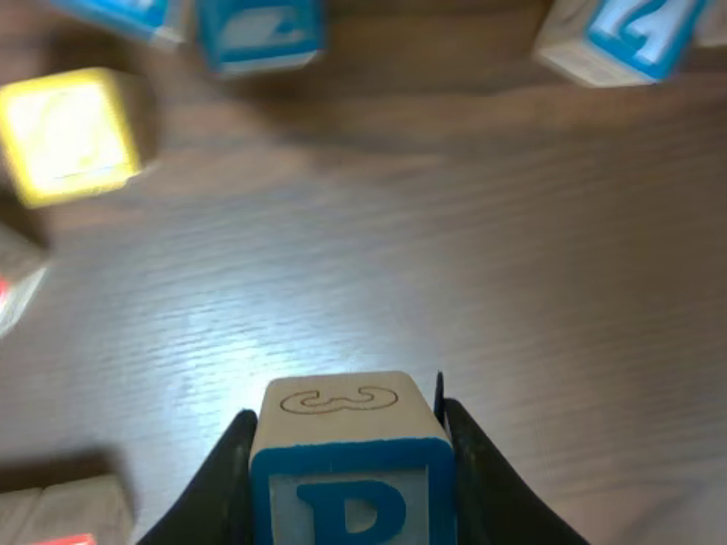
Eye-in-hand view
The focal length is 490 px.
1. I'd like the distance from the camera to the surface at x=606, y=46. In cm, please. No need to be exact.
Roughly 14 centimetres
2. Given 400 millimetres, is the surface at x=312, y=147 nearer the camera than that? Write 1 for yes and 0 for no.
1
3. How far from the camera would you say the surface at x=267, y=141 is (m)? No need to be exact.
Roughly 0.16 metres
